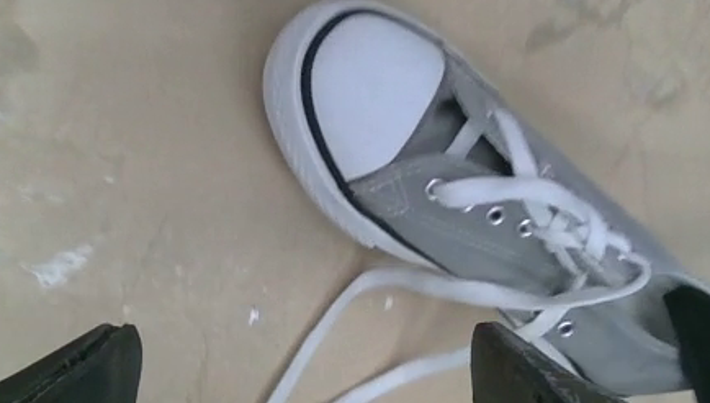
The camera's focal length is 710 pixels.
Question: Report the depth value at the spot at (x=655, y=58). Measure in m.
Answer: Somewhere near 0.390m.

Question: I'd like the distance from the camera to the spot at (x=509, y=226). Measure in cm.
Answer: I'd say 28.9cm.

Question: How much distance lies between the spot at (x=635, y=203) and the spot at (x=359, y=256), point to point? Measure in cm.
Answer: Around 18.4cm.

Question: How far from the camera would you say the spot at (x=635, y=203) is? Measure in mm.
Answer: 416mm, roughly.

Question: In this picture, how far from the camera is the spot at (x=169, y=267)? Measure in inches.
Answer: Depth: 11.5in.

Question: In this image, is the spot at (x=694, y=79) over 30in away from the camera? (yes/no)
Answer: no

